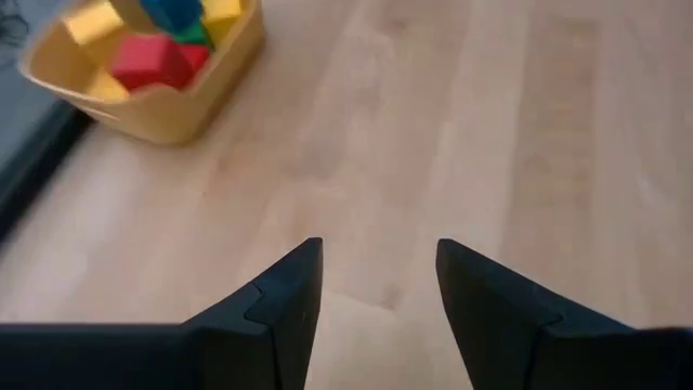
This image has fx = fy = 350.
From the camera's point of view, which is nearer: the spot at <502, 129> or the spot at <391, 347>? spot at <391, 347>
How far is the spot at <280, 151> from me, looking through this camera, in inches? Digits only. 9.4
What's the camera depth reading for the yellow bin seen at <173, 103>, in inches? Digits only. 8.3
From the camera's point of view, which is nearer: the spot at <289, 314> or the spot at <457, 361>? spot at <289, 314>
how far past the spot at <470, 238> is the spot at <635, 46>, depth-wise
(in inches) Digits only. 1.9
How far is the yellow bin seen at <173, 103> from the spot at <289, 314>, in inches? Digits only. 7.5
